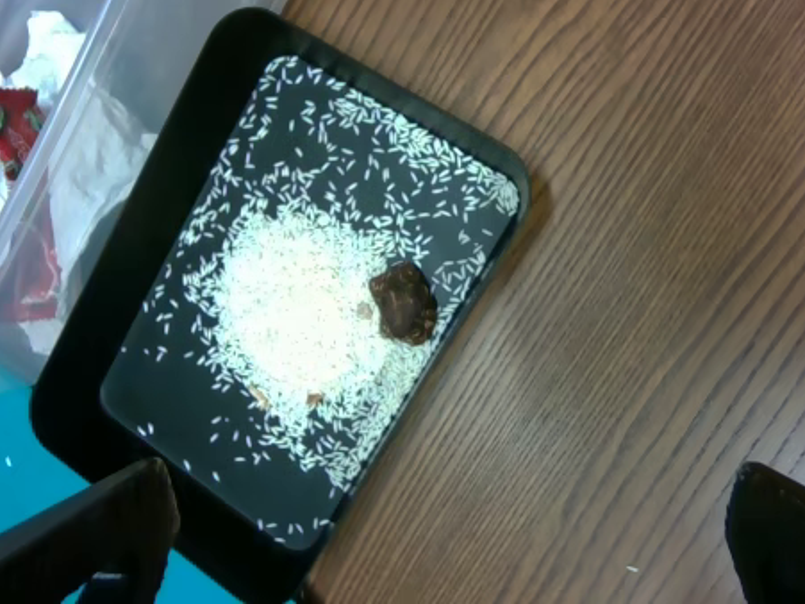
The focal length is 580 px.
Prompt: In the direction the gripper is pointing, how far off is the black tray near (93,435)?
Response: Approximately 0.203 meters.

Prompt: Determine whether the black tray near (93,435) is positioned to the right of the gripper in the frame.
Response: No.

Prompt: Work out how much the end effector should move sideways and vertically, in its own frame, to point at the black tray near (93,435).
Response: 0.215 meters left and 0.158 meters down.

